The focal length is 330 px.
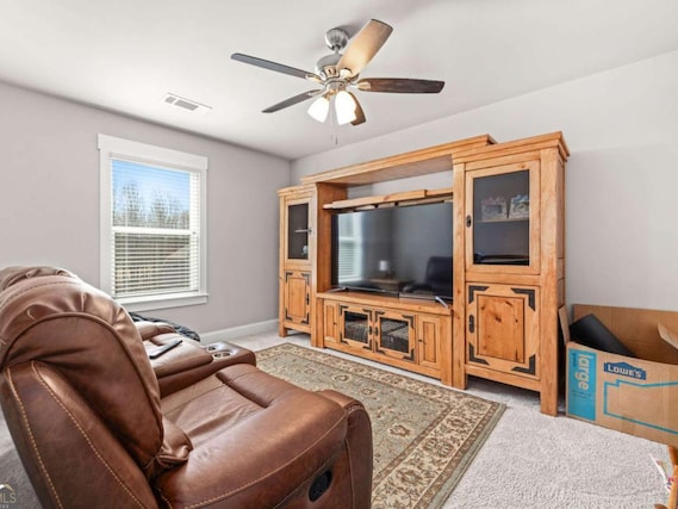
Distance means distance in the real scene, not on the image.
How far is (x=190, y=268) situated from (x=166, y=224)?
0.58m

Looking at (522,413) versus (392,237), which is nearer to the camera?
(522,413)

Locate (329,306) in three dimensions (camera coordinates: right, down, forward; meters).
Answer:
(-0.11, 0.58, 3.71)

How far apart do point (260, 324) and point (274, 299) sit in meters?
0.42

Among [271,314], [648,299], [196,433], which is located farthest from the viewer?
[271,314]

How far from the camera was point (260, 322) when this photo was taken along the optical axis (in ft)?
14.8

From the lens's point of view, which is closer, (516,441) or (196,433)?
(196,433)

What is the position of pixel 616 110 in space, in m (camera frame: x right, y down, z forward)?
(2.09, -1.09, 2.63)

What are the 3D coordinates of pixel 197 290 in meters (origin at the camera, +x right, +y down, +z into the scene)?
(-1.70, 0.43, 3.91)

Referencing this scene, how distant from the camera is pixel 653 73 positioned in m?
2.51

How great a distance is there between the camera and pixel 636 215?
2.57 metres

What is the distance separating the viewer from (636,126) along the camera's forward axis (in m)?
2.57

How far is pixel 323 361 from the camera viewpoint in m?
3.31

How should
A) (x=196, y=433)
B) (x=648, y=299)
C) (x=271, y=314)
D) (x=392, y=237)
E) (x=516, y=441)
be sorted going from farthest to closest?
(x=271, y=314) → (x=392, y=237) → (x=648, y=299) → (x=516, y=441) → (x=196, y=433)

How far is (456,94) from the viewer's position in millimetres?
2974

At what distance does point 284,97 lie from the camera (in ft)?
9.63

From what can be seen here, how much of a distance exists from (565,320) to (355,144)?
2.92 m

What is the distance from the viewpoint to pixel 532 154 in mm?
2431

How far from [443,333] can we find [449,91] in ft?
6.77

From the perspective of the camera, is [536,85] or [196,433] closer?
[196,433]

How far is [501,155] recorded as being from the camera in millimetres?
2562

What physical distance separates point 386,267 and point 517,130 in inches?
67.5

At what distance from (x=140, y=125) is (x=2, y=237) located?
1.58 m
